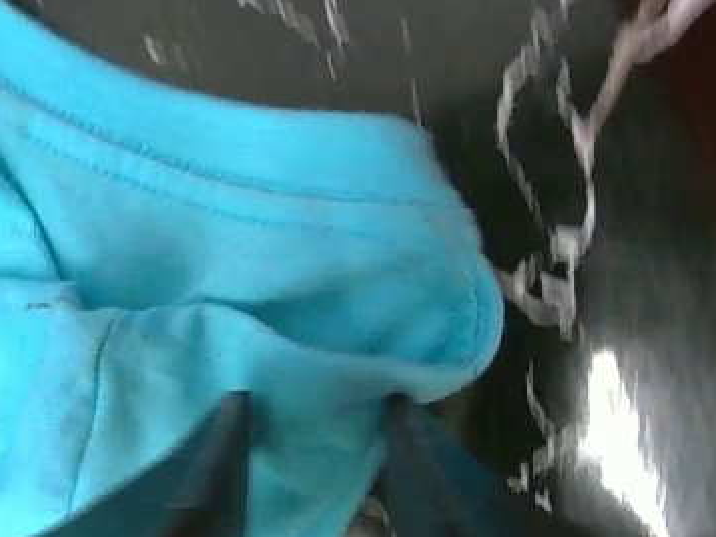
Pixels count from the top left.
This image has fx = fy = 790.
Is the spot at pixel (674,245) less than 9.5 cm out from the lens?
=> Nope.
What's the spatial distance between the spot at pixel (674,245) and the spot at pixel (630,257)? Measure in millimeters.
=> About 8 mm, straight-line.
